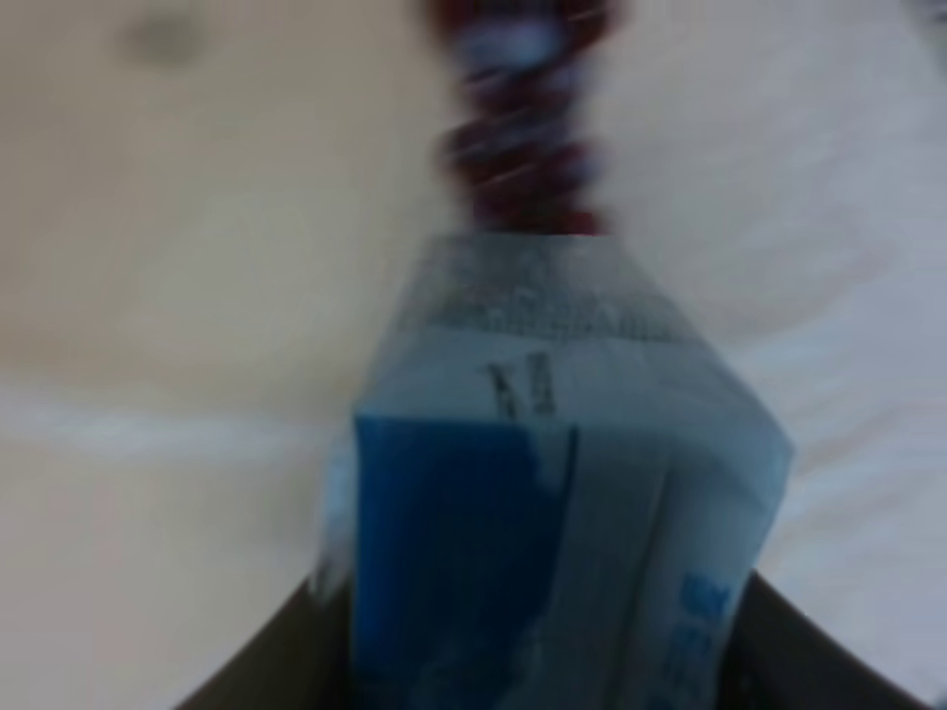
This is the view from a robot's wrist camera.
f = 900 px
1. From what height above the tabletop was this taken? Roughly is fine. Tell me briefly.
It's 31 cm up.
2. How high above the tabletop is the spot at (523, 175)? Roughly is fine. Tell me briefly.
Its height is 3 cm.
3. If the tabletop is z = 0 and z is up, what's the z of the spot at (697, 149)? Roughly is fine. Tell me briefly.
Its height is 0 cm.
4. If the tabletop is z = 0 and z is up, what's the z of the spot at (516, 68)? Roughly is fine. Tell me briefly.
It's 5 cm up.
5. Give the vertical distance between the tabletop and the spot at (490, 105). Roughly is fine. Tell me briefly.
Its height is 3 cm.
